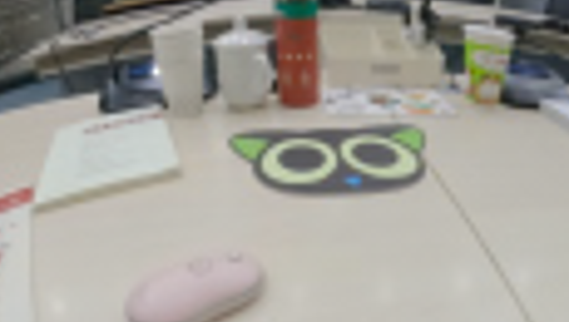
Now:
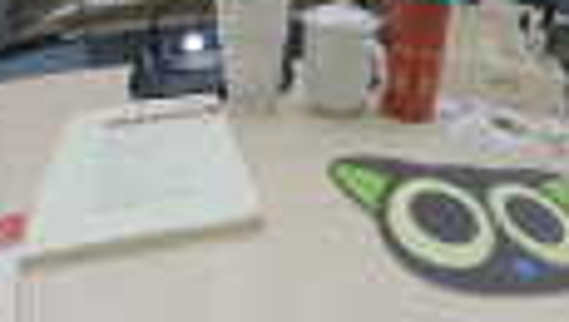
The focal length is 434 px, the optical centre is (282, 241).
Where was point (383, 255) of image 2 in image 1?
[254, 182]
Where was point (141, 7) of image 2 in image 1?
[107, 43]
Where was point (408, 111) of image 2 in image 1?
[296, 100]
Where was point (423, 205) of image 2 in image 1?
[288, 153]
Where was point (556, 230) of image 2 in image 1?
[390, 158]
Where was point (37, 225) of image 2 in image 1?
[42, 189]
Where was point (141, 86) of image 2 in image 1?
[107, 104]
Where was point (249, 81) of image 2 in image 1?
[181, 93]
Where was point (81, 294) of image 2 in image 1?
[72, 219]
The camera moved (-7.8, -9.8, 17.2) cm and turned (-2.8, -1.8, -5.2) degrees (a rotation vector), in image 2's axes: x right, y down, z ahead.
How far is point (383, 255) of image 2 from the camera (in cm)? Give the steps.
Same point in image 1: (254, 182)
Lens distortion: small
Without the rotation = (254, 182) rotated by (2.8, 1.8, 5.2) degrees = (274, 159)
Disparity in x = 274 − 383 = -109 px
Pixels from centre = 274 − 282 = -8 px
Depth = (focal length × move right − pixels from centre × move ahead) / disparity = (434 × (-7.8) − (-8) × 17.2) / (-109) = (-3385.2 − (-137.6)) / (-109) = -3247.6 / (-109) = 29.8 cm
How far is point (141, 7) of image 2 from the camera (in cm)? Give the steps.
Same point in image 1: (107, 43)
Lens distortion: too large to triangulate
Depth ≈ 141.4 cm
